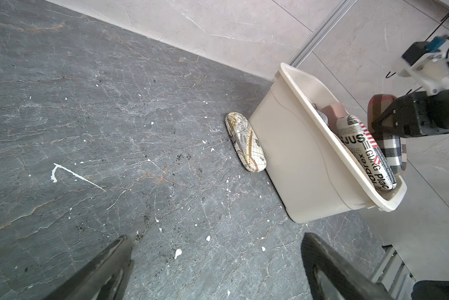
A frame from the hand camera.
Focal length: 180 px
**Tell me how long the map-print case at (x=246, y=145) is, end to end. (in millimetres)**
155 mm

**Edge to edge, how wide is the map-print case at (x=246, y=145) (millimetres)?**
61 mm

